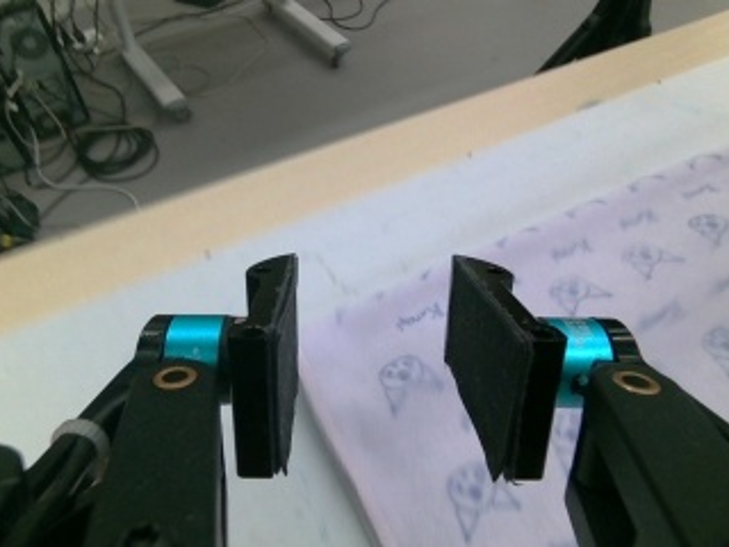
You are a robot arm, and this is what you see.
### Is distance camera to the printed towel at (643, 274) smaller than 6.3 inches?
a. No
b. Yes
a. No

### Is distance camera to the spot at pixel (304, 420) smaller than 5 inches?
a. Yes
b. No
b. No

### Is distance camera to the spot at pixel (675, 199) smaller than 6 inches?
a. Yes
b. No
b. No

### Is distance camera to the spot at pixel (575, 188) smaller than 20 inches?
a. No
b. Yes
b. Yes

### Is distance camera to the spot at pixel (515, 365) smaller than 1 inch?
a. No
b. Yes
a. No

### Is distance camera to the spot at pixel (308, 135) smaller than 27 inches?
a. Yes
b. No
b. No

